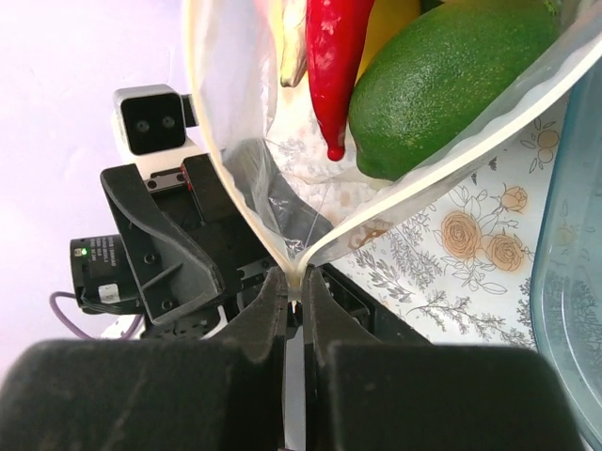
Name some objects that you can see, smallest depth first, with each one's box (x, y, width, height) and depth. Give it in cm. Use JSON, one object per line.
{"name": "red chili pepper", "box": [306, 0, 68, 161], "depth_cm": 14.6}
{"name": "yellow banana", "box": [280, 0, 27, 87], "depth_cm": 16.3}

